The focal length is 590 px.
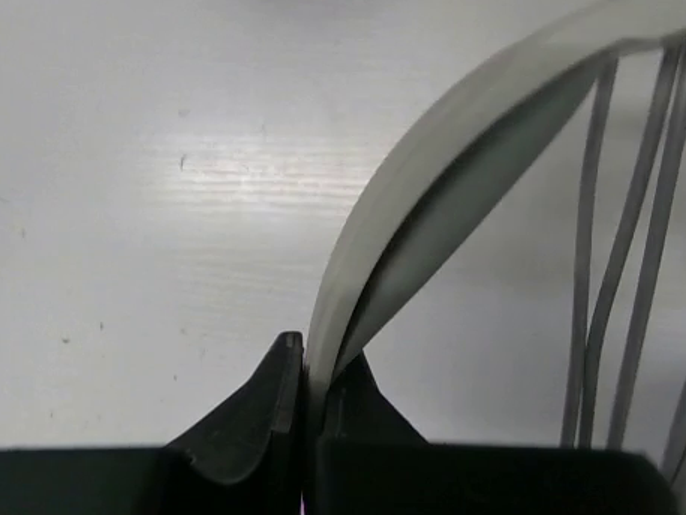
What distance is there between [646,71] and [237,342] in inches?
10.34

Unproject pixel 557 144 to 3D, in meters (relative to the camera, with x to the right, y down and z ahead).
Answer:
(0.112, -0.059, 0.309)

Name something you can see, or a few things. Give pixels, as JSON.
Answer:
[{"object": "thin grey cable", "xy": [610, 291]}]

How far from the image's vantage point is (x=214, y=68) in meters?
0.330

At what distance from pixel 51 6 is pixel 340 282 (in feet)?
1.047

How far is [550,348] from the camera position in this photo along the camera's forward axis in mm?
317

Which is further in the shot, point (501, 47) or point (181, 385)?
point (181, 385)

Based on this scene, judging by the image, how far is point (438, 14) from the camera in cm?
31.2

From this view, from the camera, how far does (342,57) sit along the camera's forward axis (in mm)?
320

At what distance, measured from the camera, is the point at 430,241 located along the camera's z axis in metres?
0.110

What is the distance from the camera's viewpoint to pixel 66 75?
341 millimetres

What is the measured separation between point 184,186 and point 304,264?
0.268ft

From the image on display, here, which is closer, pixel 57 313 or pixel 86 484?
pixel 86 484

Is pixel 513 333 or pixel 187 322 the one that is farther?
pixel 187 322

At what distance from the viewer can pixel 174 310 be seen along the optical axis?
0.345 metres

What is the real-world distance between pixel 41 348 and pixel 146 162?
5.26 inches

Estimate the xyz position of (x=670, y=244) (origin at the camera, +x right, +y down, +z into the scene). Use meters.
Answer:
(0.171, -0.007, 0.305)

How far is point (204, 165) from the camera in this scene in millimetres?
335
